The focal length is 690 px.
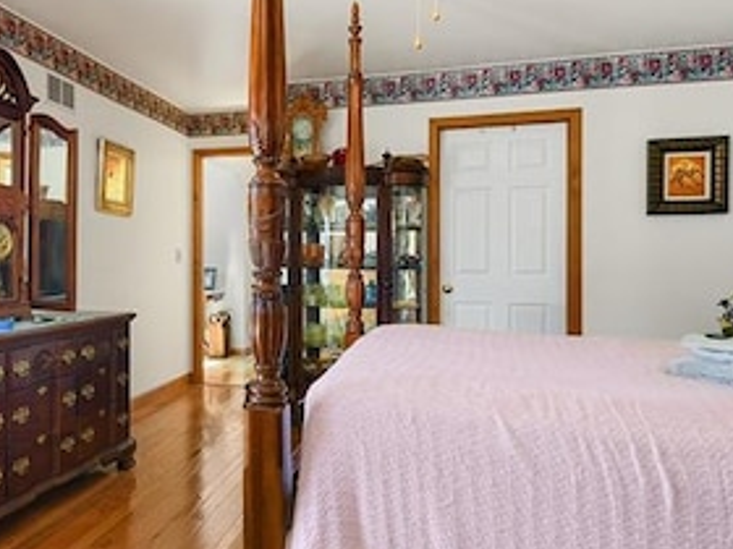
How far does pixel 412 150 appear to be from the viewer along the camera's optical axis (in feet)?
16.3

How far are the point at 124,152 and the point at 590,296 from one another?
3134 mm

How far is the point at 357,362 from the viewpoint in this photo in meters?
1.92

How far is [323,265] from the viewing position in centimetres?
500

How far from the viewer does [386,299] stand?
479cm

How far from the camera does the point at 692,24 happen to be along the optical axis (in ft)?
13.8

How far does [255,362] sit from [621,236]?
3.79m

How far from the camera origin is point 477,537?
4.53ft

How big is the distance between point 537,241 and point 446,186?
692 millimetres

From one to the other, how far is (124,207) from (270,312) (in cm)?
319

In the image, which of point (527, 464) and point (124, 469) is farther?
point (124, 469)

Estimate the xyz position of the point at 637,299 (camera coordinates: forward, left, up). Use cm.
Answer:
(479, -162, -16)

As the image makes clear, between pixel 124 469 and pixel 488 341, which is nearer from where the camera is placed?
pixel 488 341

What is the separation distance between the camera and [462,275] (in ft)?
16.2

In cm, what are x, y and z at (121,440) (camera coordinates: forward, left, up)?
(333, 125, -85)

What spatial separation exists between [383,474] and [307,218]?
11.9 feet

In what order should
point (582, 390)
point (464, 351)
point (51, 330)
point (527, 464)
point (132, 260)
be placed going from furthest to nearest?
point (132, 260) → point (51, 330) → point (464, 351) → point (582, 390) → point (527, 464)

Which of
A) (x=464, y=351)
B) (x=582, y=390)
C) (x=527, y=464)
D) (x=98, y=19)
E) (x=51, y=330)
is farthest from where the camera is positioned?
(x=98, y=19)

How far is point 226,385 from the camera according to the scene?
18.3ft

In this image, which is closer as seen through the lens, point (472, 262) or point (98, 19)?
point (98, 19)

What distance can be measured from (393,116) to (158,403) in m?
2.62

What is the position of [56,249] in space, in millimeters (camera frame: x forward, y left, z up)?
(3438, 1668, 132)

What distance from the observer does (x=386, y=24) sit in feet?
12.7
